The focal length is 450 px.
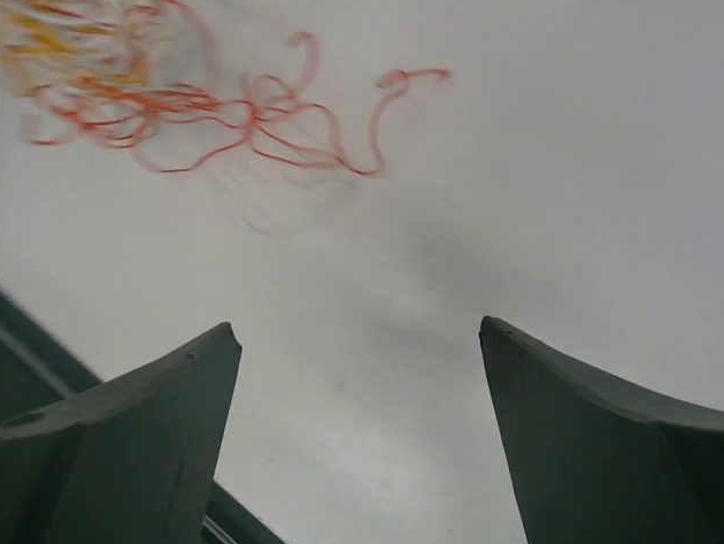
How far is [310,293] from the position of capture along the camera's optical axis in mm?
327

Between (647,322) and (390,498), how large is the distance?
211 millimetres

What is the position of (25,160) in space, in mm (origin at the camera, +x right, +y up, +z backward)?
(-290, 96, -381)

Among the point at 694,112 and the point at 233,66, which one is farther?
the point at 233,66

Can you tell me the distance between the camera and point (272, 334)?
33.0 cm

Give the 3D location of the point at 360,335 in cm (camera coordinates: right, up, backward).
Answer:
(-0.2, -4.5, -31.9)

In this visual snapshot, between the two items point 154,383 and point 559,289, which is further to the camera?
point 559,289

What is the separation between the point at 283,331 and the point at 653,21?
0.34 meters

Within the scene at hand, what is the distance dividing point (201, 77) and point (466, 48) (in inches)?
8.14

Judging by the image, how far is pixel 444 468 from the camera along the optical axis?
0.30 meters

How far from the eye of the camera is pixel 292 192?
13.20 inches

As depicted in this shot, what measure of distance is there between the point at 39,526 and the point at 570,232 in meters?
0.31

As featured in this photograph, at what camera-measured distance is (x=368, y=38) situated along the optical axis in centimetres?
33.8

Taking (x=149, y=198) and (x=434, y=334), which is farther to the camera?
(x=149, y=198)

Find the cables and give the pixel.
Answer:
[189,105]

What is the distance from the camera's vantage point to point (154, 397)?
89mm

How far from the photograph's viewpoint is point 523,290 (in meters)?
0.30

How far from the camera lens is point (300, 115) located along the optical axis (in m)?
0.34
